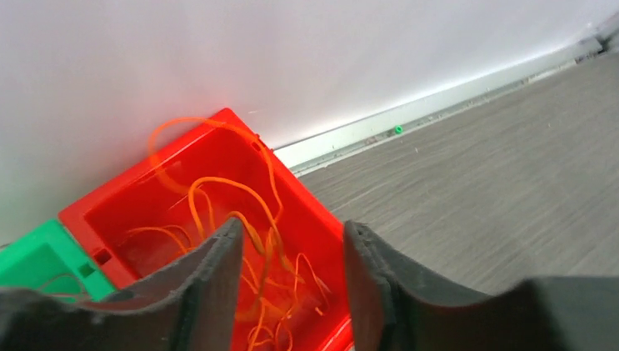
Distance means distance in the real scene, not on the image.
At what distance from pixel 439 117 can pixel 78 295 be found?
37.1 cm

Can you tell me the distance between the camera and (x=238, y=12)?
0.561ft

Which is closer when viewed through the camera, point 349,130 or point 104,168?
point 104,168

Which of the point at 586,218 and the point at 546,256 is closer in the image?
the point at 546,256

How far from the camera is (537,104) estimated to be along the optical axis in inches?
17.96

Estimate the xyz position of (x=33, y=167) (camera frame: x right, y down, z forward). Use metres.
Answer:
(-0.153, -0.004, 0.195)

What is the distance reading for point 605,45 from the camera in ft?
1.930

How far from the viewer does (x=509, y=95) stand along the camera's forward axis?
1.475ft

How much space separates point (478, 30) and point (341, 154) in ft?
0.552

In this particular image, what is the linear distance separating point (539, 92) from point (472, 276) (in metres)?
0.281

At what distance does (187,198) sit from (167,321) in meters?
0.215

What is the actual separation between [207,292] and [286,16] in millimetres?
153

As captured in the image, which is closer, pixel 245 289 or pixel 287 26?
pixel 287 26

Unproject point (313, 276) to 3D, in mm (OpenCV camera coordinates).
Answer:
(3, 77, 275)

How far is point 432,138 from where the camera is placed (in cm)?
38.6

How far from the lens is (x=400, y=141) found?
37.3 centimetres

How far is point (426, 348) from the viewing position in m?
0.057

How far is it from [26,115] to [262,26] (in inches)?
4.69

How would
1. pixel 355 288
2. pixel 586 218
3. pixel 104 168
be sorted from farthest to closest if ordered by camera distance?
pixel 586 218 → pixel 104 168 → pixel 355 288

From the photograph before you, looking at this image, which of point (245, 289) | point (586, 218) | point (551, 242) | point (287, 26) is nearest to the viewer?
point (287, 26)

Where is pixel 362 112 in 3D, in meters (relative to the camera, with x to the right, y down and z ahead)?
(0.055, -0.064, 0.373)

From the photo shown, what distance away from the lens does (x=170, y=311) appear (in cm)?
6.1

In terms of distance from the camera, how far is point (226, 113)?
0.239 m
